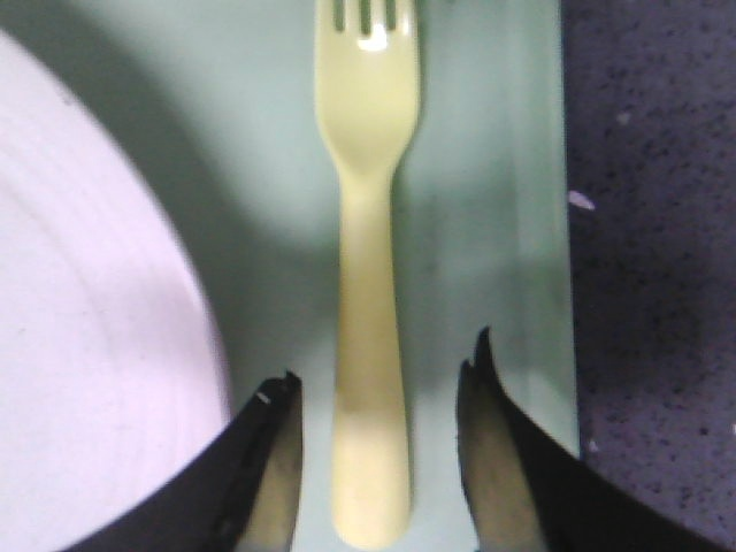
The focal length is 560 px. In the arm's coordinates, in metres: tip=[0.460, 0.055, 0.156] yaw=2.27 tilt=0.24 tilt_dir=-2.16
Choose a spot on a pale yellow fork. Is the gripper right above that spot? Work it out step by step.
Pale yellow fork: at (366, 74)
Going straight down, the gripper lands at: (385, 374)
Offset right in the picture ≈ -0.003 m
Offset up in the picture ≈ 0.073 m
Picture right, in the arm's axes = (cos(yaw), sin(yaw)) = (cos(2.27), sin(2.27)) = (-0.644, 0.765)
Picture up, in the arm's axes = (-sin(yaw), cos(yaw)) = (-0.765, -0.644)
Move = offset right × picture right + offset up × picture up = -0.003 × (-0.644, 0.765) + 0.073 × (-0.765, -0.644) = (-0.054, -0.049) m
New position = tip + move = (0.460, 0.055) + (-0.054, -0.049) = (0.406, 0.006) m
Distance to move = √((-0.054)² + (-0.049)²) = 0.073 m
Lined up (within 0.02 m)? 0.073 ≥ 0.02, so no
